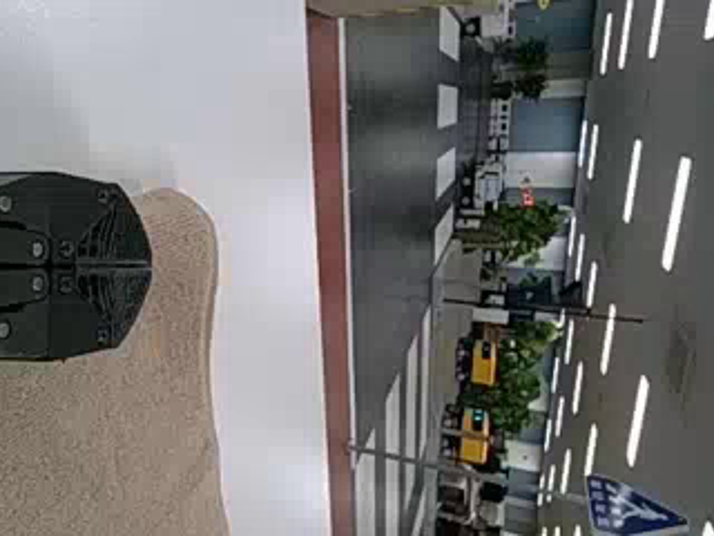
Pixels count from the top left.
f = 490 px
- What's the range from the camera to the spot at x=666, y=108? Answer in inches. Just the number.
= 260.1
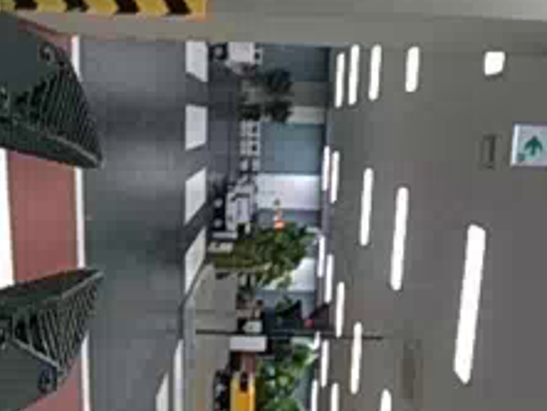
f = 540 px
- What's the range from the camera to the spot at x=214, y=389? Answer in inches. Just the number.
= 378.3
